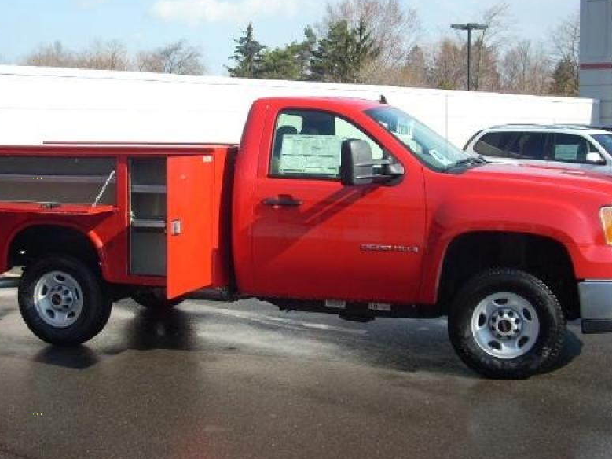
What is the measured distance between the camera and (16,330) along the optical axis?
7755 millimetres

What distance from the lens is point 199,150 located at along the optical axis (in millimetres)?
6453

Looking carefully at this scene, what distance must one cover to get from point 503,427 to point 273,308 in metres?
3.97

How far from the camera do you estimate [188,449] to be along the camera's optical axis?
482 cm

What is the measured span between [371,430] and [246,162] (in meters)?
2.36

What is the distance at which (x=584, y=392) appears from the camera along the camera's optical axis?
5.86 metres

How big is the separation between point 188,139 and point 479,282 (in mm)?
9889

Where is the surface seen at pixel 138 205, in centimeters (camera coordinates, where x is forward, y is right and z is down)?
(660, -133, -19)

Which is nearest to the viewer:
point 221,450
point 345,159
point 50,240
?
point 221,450

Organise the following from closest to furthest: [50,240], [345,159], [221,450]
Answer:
[221,450]
[345,159]
[50,240]

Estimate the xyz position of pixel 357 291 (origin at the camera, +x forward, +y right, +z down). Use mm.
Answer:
(6322, 383, 462)

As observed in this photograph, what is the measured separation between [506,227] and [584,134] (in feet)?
29.2

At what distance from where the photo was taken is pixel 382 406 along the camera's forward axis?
5561 mm

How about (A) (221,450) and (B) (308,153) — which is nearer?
(A) (221,450)

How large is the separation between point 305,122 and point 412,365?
2057mm

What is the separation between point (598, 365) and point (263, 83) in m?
10.8

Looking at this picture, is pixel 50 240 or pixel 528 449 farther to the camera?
pixel 50 240

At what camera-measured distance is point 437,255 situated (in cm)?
605

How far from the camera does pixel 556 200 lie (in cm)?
585

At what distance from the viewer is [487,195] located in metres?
5.94

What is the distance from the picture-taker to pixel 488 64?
57.1 metres

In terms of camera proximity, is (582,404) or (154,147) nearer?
(582,404)

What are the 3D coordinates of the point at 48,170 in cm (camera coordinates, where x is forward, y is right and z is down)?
(681, -212, -49)
